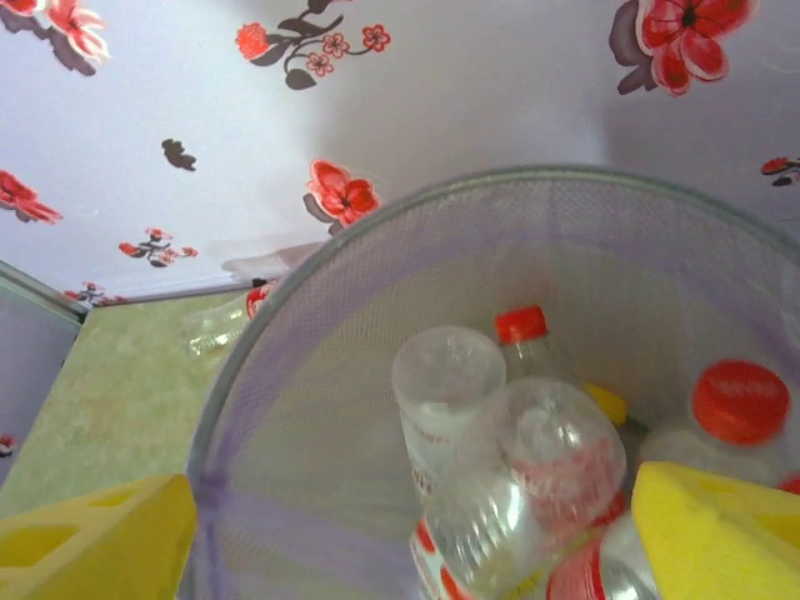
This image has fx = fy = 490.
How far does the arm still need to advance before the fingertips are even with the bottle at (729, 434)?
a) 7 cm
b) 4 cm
a
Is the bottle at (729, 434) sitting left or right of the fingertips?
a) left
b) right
b
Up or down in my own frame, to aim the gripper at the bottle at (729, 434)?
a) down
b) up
a
